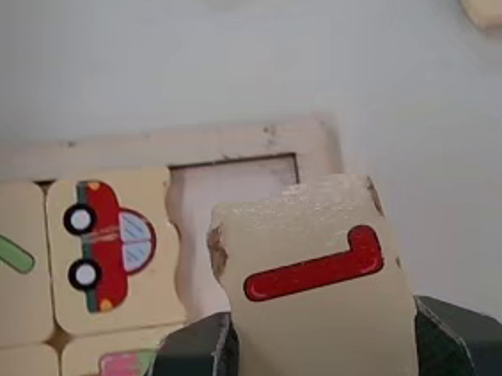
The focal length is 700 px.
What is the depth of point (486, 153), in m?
0.165
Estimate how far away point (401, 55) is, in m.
0.168
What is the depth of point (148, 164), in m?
0.158
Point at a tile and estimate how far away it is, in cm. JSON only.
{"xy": [307, 265], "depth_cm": 10.0}
